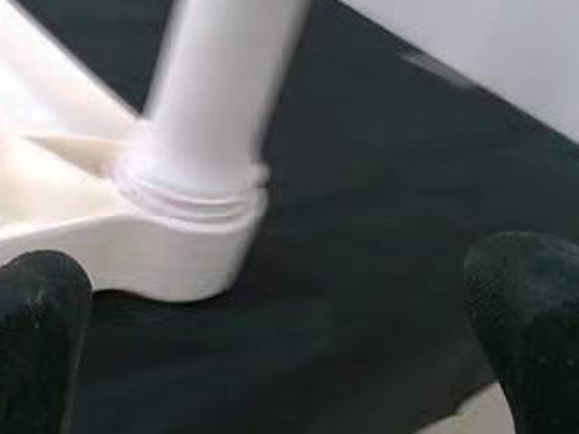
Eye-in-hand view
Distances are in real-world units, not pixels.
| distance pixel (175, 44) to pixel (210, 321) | 0.10 m |
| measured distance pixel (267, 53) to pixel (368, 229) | 0.14 m |
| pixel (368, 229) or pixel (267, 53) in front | pixel (267, 53) |
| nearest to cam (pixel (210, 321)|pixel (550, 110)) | pixel (210, 321) |
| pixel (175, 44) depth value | 0.22 m |
